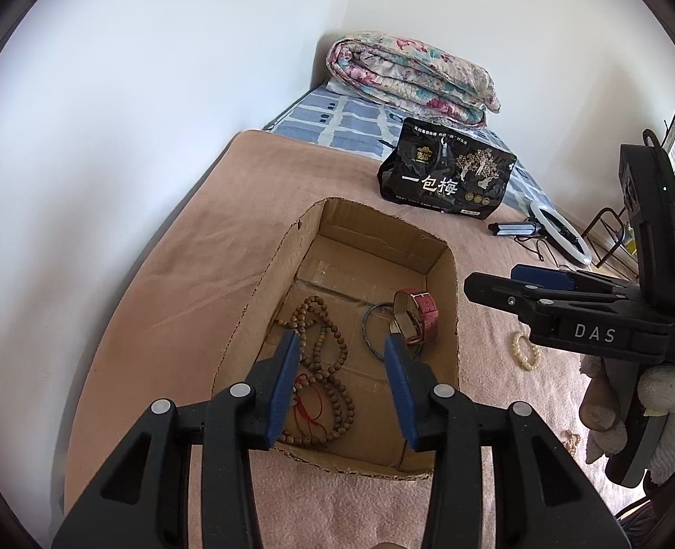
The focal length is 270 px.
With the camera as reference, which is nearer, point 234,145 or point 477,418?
point 477,418

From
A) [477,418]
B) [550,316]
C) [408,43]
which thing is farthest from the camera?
[408,43]

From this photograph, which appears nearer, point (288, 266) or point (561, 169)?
point (288, 266)

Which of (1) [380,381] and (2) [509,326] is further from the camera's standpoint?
(2) [509,326]

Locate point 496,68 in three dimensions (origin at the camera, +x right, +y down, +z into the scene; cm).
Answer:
(90.1, -116.6, 99.5)

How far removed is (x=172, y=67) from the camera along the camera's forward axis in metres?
0.206

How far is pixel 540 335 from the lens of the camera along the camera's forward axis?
9.8cm

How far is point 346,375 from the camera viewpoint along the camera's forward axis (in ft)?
0.786

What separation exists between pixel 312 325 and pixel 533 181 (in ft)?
3.735

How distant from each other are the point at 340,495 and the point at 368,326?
0.173 meters

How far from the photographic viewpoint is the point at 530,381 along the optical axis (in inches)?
10.71

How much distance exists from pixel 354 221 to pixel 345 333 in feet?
0.444

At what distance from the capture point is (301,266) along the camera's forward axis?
306 mm

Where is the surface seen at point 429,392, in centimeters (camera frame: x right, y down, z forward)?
(2.9, 3.7, 7.6)

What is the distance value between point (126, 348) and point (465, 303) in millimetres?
406

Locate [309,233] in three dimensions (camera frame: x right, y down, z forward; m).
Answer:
(-0.033, -0.048, 0.314)

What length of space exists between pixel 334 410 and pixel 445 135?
0.411 meters

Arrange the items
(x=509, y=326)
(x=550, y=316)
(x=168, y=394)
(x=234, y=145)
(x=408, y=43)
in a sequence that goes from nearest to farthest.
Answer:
1. (x=550, y=316)
2. (x=168, y=394)
3. (x=509, y=326)
4. (x=234, y=145)
5. (x=408, y=43)

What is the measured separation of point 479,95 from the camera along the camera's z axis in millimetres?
797

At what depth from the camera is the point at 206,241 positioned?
1.004ft

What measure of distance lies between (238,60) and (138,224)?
0.330 meters

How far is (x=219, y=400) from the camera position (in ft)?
0.231

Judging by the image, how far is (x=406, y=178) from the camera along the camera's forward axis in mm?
410
